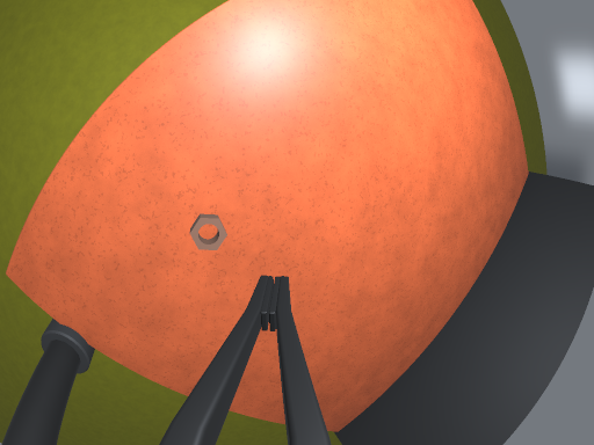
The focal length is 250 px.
### In your own frame, how far and which ways do you need to move to touch the spot at pixel column 138, row 212? No need to be exact. Reply in plain English.
The move is 18 cm left, 1 cm up and 14 cm forward.

### Tell me the sideways distance I'd have to cover to line up with the spot at pixel column 327, row 93. No need to be exact. Reply in plain English.
5 cm right or so.

### How far must I push the gripper forward so the fingertips line up with the nut @ column 212, row 241? No need to be exact. Reply in plain English.
Something like 16 cm.

### Forward distance along the approach axis, fingertips to the spot at pixel column 327, row 93? No need to be exact. Reply in plain English.
It's 23 cm.

### From the fingertips, how far forward (along the gripper axis) is the spot at pixel column 285, row 254? No need to be exact. Reply in plain English.
Around 21 cm to go.

### Does the extended centerline of the gripper come within 5 cm of the nut @ column 212, row 241?
no

